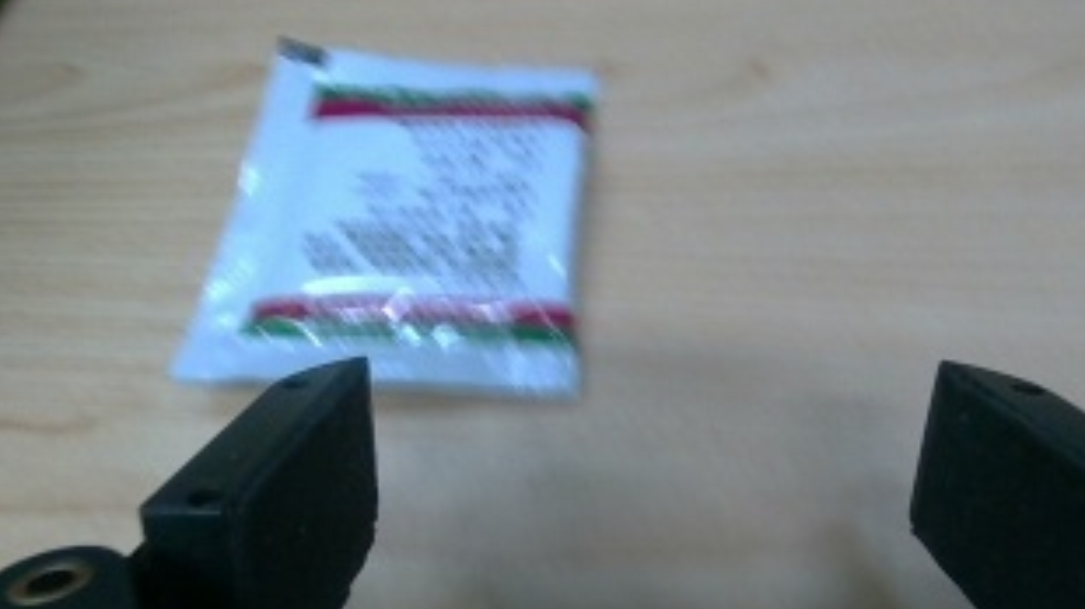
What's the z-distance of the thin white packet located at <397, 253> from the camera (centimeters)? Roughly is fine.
14 cm
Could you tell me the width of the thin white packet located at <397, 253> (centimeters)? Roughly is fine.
7 cm
